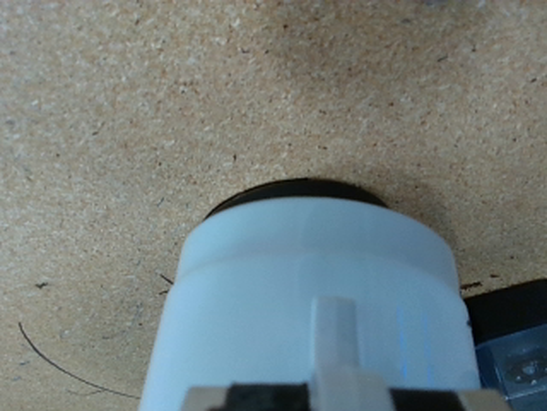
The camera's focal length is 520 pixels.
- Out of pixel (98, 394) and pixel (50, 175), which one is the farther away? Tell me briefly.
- For pixel (98, 394) versus pixel (50, 175), the deeper object is pixel (98, 394).
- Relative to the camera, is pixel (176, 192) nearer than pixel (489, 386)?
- yep
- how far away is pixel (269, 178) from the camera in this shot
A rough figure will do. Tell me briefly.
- The image puts pixel (269, 178) at a depth of 256mm.
